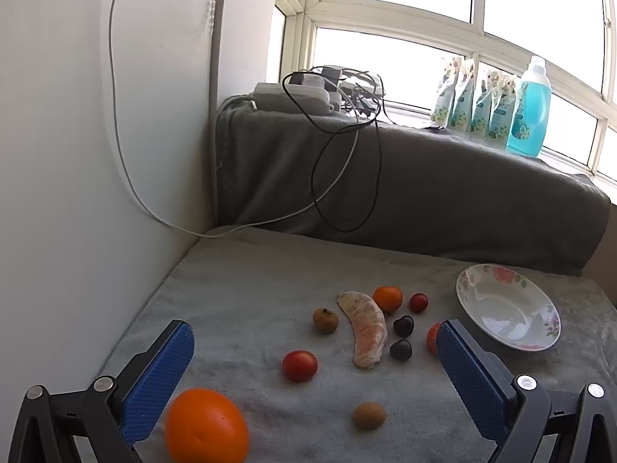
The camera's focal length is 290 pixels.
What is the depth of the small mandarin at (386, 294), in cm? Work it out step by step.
Physical size: about 3.6 cm
Edge pixels: (380, 286), (398, 309)
Size in pixels = sqrt((398 - 380)^2 + (309 - 286)^2) = 29 px
Distance from the camera = focal length * physical size / size in pixels = 290 * 3.6 / 29 = 36.0 cm
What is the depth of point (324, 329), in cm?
30.9
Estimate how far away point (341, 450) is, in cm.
19.3
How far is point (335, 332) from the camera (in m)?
0.317
